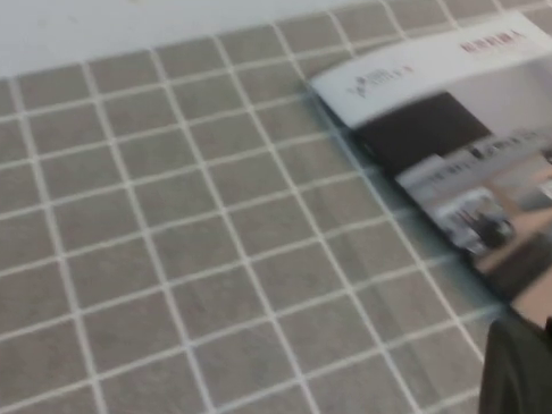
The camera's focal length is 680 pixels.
**Of point [162, 246] and point [432, 53], which one is farther from the camera?**
Point [432, 53]

**How far are point [189, 285] and point [432, 53] from each other (centimeters)? Round it. Say it as you would aloud.**
Thirty centimetres

**How far from point [134, 231] is point [162, 246] (centimeters)? Round it. Say it as you would aloud.**
Two centimetres

**Which is the far one, point [149, 24] or point [189, 285]?**
Point [149, 24]

